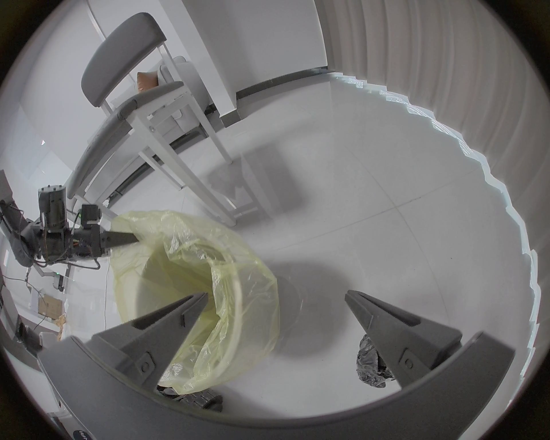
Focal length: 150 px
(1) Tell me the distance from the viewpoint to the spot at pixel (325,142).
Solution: 59.1 centimeters.
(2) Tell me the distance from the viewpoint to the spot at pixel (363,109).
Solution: 67.0 centimeters.
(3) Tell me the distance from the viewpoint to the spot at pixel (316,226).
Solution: 41.8 centimeters.
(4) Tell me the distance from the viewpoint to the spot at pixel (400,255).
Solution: 30.8 centimeters.
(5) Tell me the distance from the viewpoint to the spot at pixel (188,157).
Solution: 93.8 centimeters.
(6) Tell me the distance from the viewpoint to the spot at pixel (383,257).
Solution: 32.2 centimeters.
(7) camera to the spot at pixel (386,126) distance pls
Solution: 55.2 centimeters.
